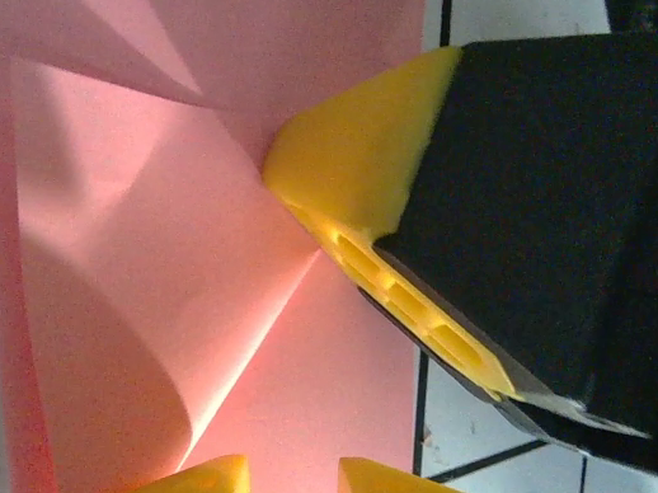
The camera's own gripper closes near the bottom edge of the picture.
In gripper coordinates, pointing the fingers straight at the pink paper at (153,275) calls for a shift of 2.7 centimeters left and 3.3 centimeters up.
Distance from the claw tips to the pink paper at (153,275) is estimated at 4.7 centimeters.
